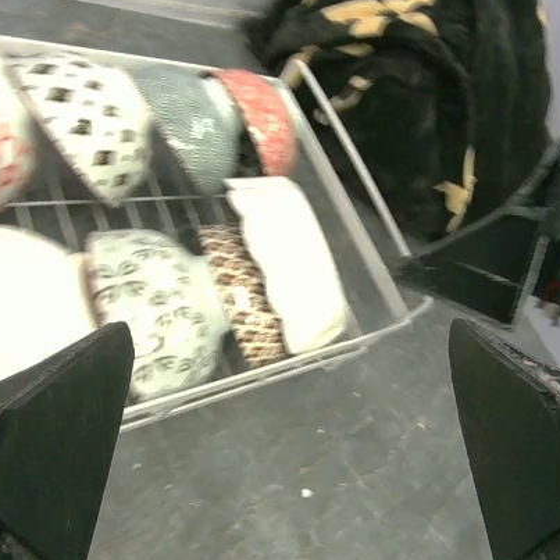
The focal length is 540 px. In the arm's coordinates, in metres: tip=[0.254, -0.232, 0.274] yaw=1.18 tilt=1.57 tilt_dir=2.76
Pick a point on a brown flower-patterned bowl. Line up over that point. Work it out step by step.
Brown flower-patterned bowl: pixel (256, 325)
Going straight down, the gripper lands at: (62, 534)
Error right in the picture ≈ 0.059 m
Error up in the picture ≈ 0.100 m
Picture right, in the arm's axes = (cos(yaw), sin(yaw)) = (cos(1.18), sin(1.18)) = (0.381, 0.925)
Picture up, in the arm's axes = (-sin(yaw), cos(yaw)) = (-0.925, 0.381)
Move = error right · picture right + error up · picture up = 0.059 · (0.381, 0.925) + 0.100 · (-0.925, 0.381) = (-0.070, 0.093) m
Target = tip + move = (0.254, -0.232) + (-0.070, 0.093) = (0.184, -0.139) m
Length of the move = √((-0.070)² + 0.093²) = 0.116 m
Lined up to begin with (within 0.02 m)? 0.116 ≥ 0.02, so no
